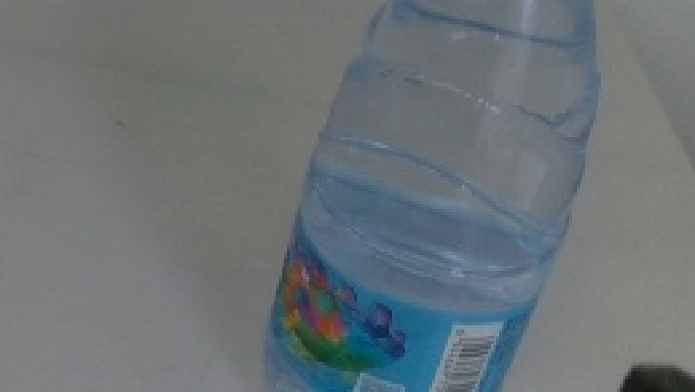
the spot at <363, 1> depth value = 57.2 centimeters
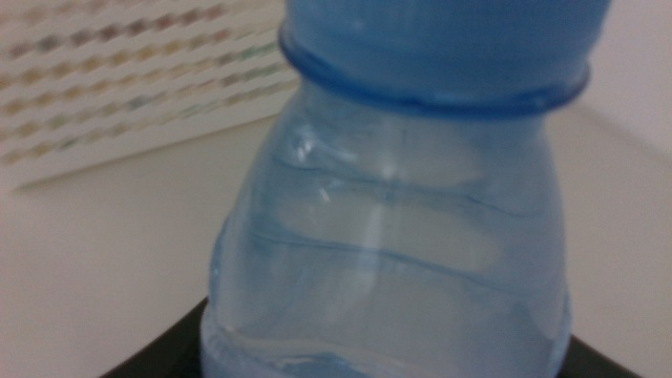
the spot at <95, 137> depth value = 29.7 centimeters
